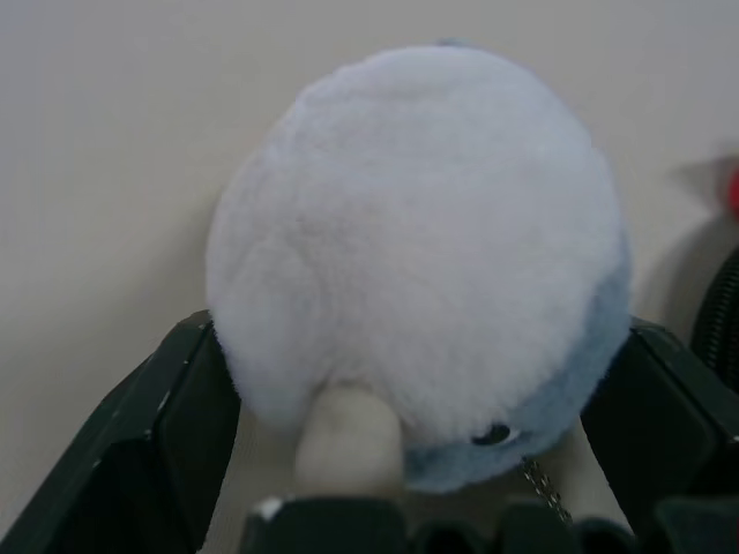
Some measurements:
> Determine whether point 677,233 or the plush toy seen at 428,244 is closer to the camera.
The plush toy seen at 428,244
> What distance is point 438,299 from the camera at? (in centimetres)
6.1 cm
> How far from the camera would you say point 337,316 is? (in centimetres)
6.3 cm
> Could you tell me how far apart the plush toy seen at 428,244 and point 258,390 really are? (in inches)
1.3 in
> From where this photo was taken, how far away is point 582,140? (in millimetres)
75 mm
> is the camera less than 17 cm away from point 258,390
Yes
